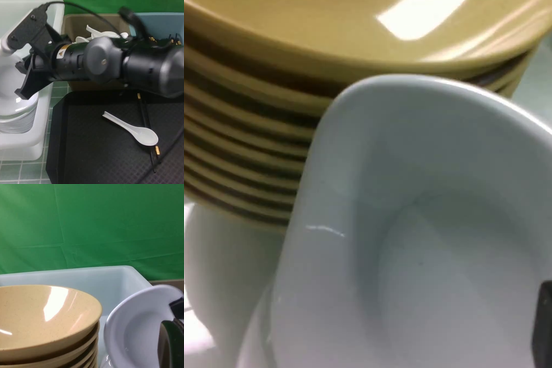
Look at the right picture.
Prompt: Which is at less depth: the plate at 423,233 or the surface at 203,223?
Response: the plate at 423,233

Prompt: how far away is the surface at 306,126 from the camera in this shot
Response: 17.5 centimetres

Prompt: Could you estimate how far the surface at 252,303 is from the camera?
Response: 31.0 centimetres

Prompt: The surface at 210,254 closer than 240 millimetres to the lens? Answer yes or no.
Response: no

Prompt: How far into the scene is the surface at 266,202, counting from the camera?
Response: 21.0 centimetres

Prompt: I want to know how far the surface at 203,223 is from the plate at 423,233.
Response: 22.6 centimetres

